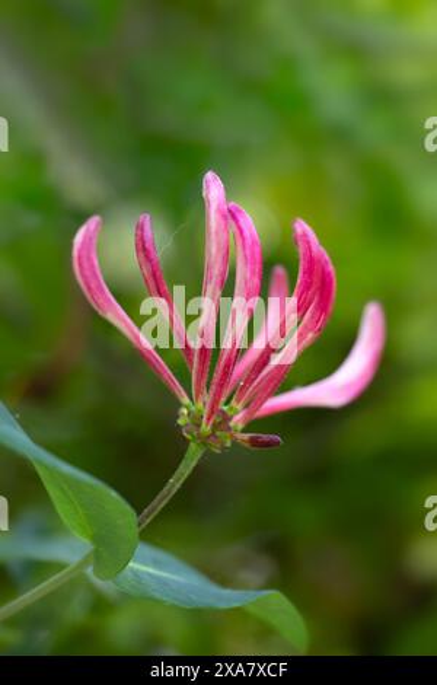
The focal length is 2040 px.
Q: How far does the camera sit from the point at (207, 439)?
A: 35.6 cm
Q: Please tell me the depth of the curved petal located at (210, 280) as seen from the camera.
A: 35.5 cm
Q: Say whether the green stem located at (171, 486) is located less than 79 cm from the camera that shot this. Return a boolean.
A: True
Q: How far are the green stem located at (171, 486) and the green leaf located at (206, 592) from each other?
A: 3.4 cm
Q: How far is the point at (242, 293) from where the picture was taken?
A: 35.5 cm
